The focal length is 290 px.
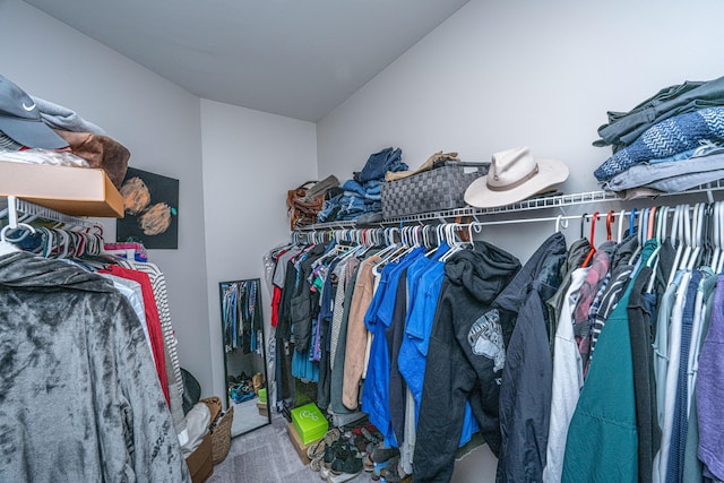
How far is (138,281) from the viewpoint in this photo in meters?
1.09

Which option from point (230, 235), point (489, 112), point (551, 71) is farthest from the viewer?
point (230, 235)

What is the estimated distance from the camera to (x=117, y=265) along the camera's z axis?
112 centimetres

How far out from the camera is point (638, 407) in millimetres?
599

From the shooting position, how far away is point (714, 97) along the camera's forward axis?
68cm

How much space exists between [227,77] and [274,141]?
0.66 metres

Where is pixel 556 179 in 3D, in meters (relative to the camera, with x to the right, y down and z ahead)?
(0.66, -0.21, 1.00)

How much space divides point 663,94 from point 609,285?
531 mm

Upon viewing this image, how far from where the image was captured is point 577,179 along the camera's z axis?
1100 millimetres

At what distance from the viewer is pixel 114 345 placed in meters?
0.75

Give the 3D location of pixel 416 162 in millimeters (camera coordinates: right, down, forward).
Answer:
(330, -477, 1757)

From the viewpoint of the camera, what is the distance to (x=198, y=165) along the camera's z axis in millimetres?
2215

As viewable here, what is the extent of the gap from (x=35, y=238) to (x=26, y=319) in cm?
28

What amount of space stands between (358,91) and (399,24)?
0.74 meters

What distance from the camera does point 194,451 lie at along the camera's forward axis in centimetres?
163

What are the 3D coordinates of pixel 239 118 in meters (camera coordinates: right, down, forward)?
(-1.02, -1.02, 2.42)

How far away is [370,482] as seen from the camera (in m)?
1.72

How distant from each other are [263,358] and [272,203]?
4.30 feet

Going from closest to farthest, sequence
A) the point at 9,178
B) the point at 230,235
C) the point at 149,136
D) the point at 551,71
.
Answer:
1. the point at 9,178
2. the point at 551,71
3. the point at 149,136
4. the point at 230,235

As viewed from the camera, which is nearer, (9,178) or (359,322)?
(9,178)

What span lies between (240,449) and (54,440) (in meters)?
1.68

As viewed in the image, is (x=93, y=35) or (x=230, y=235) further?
(x=230, y=235)

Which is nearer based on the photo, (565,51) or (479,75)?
(565,51)
